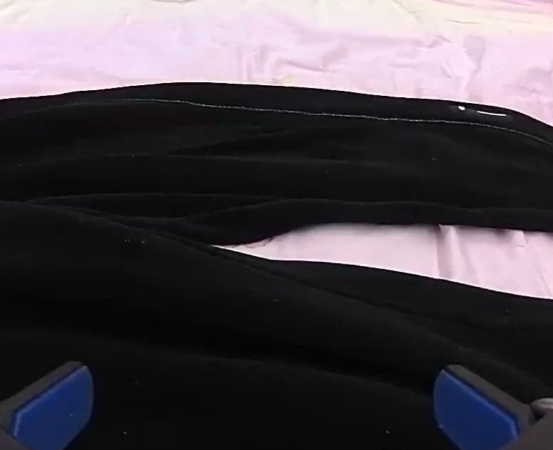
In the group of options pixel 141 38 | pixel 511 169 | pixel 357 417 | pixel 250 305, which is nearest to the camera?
pixel 357 417

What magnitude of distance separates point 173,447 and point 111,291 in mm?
113

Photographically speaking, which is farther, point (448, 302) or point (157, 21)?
point (157, 21)

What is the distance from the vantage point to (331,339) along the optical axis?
1.060 ft

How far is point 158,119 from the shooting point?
1.733 ft

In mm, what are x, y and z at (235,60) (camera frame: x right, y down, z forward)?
(-52, -210, 658)

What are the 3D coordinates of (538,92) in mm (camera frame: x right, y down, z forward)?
(334, -170, 607)

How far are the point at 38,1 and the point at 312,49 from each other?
1.772ft

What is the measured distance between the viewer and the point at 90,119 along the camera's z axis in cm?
51.8

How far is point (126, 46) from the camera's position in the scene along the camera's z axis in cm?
69.5

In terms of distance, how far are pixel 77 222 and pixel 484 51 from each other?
59.1 centimetres

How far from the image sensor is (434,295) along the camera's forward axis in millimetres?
358

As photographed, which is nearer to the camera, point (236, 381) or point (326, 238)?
point (236, 381)

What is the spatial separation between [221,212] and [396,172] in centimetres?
16.4

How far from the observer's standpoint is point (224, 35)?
2.320ft

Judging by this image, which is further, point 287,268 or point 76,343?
point 287,268

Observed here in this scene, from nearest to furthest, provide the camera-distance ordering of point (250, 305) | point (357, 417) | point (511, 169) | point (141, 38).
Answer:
point (357, 417) < point (250, 305) < point (511, 169) < point (141, 38)

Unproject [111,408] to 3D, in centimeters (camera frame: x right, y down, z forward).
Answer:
(-10.0, 11.1, 29.8)

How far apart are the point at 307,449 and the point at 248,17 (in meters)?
0.645

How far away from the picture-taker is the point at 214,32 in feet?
2.350

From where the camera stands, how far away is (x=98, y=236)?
0.359 m

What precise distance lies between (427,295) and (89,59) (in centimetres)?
55.1

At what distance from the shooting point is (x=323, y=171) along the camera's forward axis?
473 millimetres
